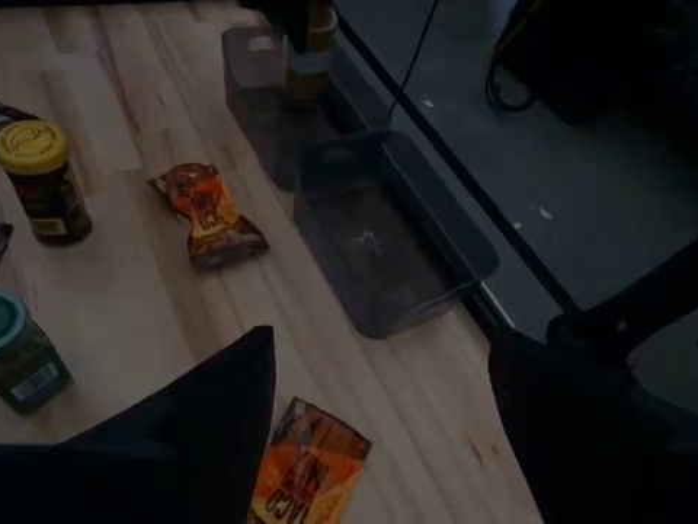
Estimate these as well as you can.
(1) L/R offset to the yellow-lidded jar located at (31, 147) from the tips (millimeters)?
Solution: left by 247 millimeters
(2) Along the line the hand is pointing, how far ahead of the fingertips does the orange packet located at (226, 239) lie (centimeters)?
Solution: roughly 34.0 centimeters
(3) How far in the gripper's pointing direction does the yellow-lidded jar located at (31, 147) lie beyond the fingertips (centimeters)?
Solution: roughly 26.7 centimeters
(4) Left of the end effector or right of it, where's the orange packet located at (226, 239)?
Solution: left
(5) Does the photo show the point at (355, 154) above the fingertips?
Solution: yes
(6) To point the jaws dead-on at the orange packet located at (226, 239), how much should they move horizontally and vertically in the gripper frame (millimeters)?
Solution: left by 124 millimeters, down by 81 millimeters
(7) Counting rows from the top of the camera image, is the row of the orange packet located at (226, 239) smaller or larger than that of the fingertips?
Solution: smaller
